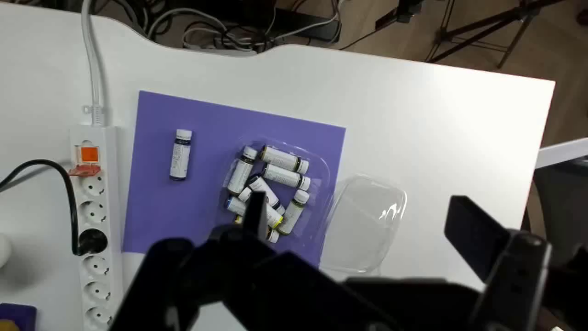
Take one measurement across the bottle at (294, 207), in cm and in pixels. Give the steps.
True span ≈ 7.9 cm
Endpoints: (281, 233), (304, 191)
Span in the image = √((304 − 281)² + (233 − 191)²) = 48 px
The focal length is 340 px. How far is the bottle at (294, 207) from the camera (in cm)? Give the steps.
Depth = focal length × true span / span in the image = 340 × 7.9 / 48 = 56.0 cm
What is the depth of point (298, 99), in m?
0.538
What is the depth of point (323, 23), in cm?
120.6
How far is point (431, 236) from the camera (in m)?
0.611
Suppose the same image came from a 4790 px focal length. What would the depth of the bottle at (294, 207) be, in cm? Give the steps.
Depth = focal length × true span / span in the image = 4790 × 7.9 / 48 = 788.4 cm
